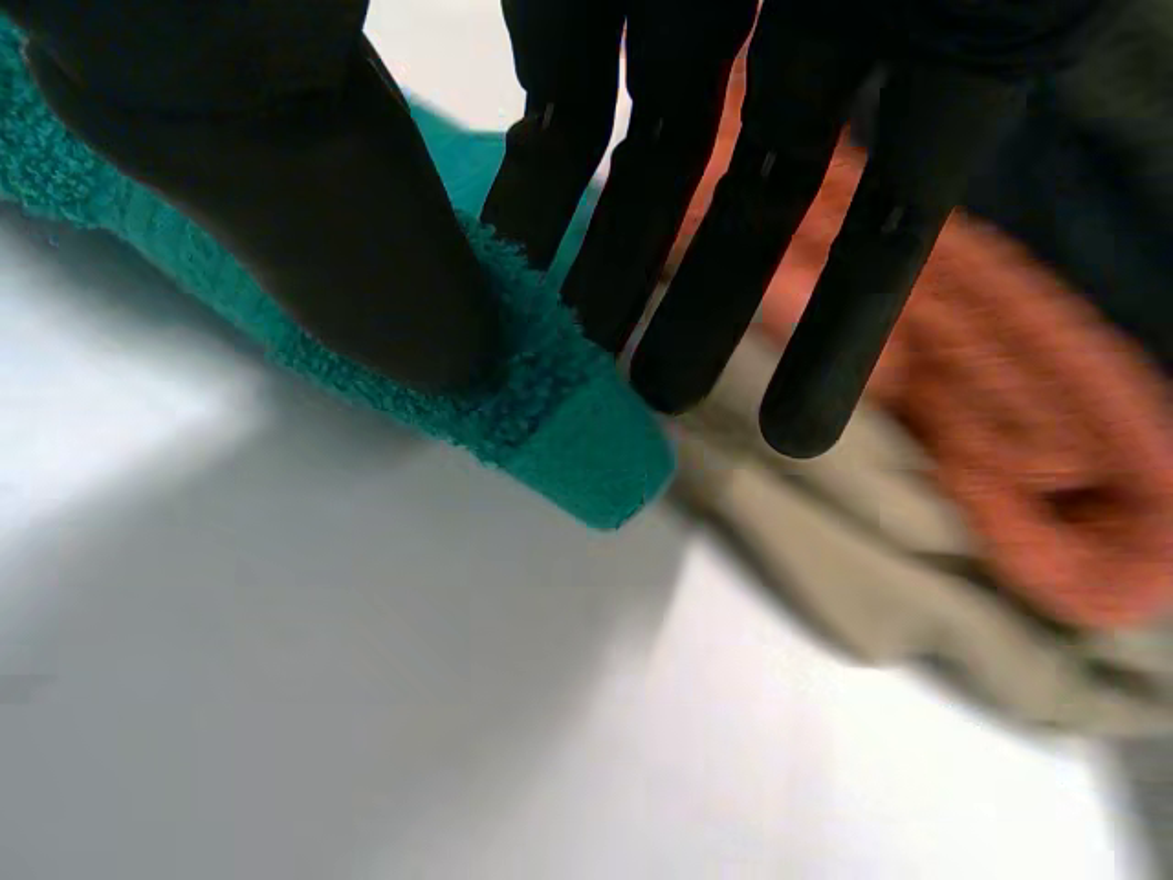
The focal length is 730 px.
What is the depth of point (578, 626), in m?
0.158
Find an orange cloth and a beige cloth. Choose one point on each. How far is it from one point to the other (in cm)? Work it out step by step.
Orange cloth: at (1040, 417), depth ≈ 17.0 cm
Beige cloth: at (849, 532), depth ≈ 18.7 cm
Difference across the image ≈ 4.9 cm
Depth difference = 18.7 - 17.0 = 1.7 cm
Total distance = √(difference across the image² + depth difference²) = √(4.9² + 1.7²) = 5.2 cm
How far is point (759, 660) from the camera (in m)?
0.183
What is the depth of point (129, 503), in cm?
12.2
